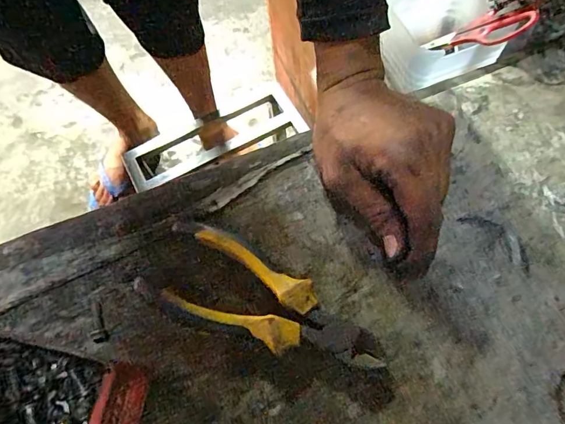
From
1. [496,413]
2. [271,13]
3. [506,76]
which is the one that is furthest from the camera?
[271,13]

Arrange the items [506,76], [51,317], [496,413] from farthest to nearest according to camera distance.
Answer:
[506,76] > [51,317] > [496,413]

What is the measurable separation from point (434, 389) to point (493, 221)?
4.73 inches

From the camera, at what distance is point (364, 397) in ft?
0.849

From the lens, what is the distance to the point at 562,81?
1.104 ft

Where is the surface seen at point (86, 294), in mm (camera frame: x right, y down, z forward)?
(-128, 53, 290)

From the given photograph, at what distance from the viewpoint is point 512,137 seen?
32.7 centimetres

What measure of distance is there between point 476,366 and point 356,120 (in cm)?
16.7

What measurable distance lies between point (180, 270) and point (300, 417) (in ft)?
0.389

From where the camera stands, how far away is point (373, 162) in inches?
10.11

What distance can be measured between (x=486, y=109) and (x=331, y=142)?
14.9cm

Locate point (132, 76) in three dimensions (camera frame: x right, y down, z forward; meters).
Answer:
(-0.374, -0.341, 1.058)

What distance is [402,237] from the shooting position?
26.9cm

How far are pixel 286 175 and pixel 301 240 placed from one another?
5.2 centimetres

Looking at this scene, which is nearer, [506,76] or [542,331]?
[542,331]

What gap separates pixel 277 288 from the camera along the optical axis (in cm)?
27.1

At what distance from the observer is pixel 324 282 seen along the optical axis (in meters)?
0.287

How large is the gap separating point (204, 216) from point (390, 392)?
0.539 ft

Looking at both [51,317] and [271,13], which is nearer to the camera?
[51,317]

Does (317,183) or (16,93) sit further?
(16,93)

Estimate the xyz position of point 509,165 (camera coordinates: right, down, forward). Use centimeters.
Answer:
(17.3, -3.6, 31.7)

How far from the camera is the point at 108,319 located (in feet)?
0.943

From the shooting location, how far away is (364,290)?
28.2cm
